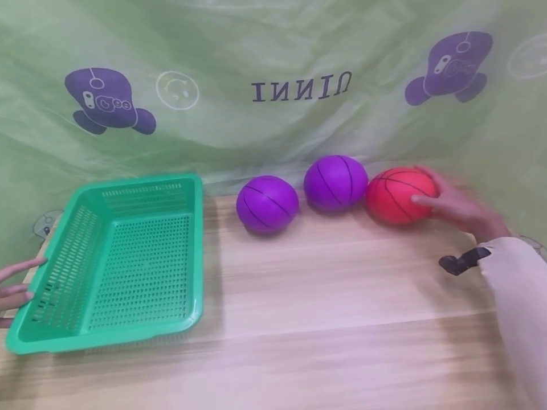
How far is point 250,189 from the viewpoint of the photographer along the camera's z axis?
0.518 meters

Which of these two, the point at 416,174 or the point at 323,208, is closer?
the point at 416,174

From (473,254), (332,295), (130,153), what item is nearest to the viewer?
(473,254)

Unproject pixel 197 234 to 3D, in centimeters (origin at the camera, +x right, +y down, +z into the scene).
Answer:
(-13.4, 5.8, 45.7)

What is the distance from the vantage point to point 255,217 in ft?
1.671

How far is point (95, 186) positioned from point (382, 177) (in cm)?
59.6

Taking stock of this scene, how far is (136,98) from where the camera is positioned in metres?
0.443

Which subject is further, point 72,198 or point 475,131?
point 475,131

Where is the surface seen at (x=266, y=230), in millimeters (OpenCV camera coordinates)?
(-15, 56, 526)

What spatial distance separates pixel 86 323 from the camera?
0.436 m

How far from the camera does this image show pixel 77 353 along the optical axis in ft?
1.350

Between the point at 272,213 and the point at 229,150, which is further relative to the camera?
the point at 229,150

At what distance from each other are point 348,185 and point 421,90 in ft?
0.820

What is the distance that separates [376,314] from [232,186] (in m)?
0.429

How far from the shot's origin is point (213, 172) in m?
0.616

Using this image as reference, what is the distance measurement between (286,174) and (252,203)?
7.64 inches

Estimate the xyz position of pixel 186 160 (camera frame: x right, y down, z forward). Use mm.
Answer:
(-192, -110, 572)

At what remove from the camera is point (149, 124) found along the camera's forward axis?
0.478 metres

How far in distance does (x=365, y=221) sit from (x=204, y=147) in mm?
395

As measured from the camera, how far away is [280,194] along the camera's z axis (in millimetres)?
522

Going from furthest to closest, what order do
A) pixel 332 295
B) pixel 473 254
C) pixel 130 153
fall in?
pixel 130 153 > pixel 332 295 > pixel 473 254

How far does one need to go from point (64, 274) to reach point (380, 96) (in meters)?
0.692

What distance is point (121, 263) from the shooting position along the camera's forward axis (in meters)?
0.518
